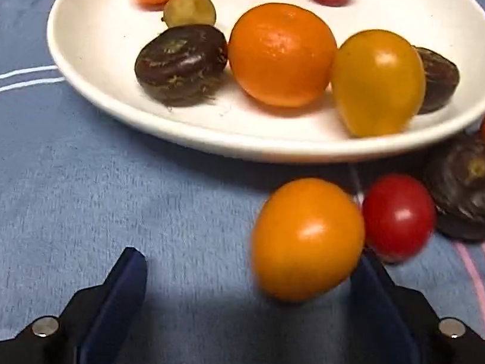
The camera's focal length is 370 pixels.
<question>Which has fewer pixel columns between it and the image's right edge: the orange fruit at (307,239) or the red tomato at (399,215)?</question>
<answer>the red tomato</answer>
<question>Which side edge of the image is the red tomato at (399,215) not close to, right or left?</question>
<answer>left</answer>
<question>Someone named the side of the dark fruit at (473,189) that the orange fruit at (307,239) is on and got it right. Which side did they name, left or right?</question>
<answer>left</answer>
